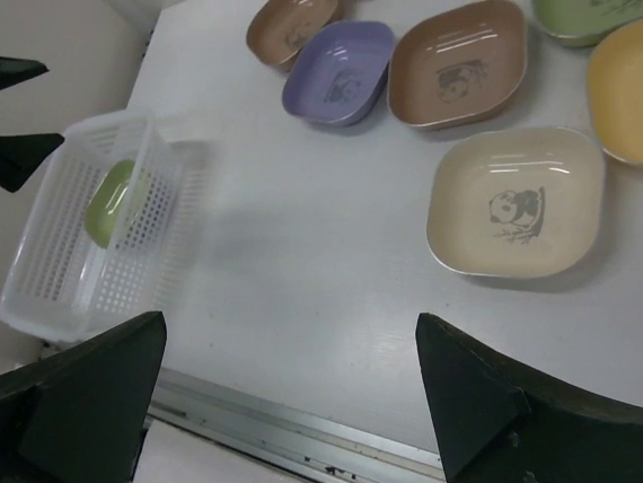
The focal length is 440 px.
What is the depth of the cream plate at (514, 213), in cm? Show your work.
Physical size ≈ 14.1 cm
Opposite edges: (510, 276), (522, 130)
Size in pixels = sqrt((522 - 510)^2 + (276 - 130)^2) = 146 px
Depth = focal length * physical size / size in pixels = 440 * 14.1 / 146 = 42.5 cm
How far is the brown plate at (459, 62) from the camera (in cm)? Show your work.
Physical size ≈ 14.2 cm
Opposite edges: (390, 79), (526, 51)
Size in pixels = sqrt((526 - 390)^2 + (79 - 51)^2) = 139 px
Depth = focal length * physical size / size in pixels = 440 * 14.2 / 139 = 44.9 cm
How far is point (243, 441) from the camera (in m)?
0.511
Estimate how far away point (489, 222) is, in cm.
42.9
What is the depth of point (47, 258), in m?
0.742
